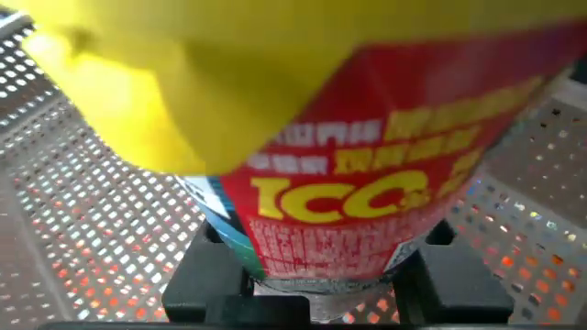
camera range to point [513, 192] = 0.215 metres.
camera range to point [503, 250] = 0.199 metres.
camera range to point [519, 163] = 0.210 metres.
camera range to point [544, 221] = 0.204 metres.
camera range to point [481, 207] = 0.214 metres.
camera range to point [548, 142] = 0.196 metres.
